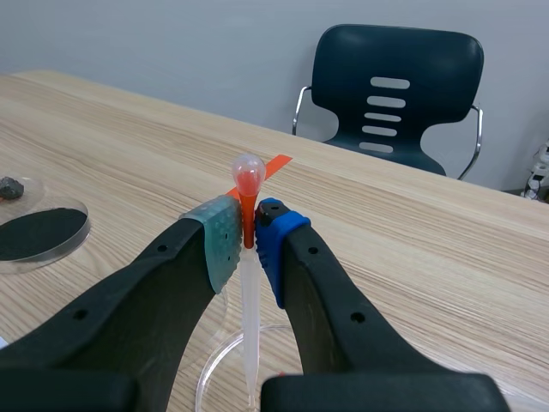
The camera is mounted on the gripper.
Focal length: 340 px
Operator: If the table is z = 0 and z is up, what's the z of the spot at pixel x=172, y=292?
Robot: 136 millimeters
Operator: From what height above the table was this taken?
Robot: 203 millimeters
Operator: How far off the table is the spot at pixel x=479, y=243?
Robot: 0 millimeters
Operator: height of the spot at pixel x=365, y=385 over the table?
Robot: 160 millimeters
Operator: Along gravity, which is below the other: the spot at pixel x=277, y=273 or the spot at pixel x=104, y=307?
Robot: the spot at pixel x=277, y=273
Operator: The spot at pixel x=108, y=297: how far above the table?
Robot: 148 millimeters
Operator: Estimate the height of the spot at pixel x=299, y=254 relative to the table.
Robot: 143 millimeters
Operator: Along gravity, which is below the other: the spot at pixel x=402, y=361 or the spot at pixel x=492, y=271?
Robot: the spot at pixel x=492, y=271
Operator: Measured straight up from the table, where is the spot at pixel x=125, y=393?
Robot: 157 millimeters
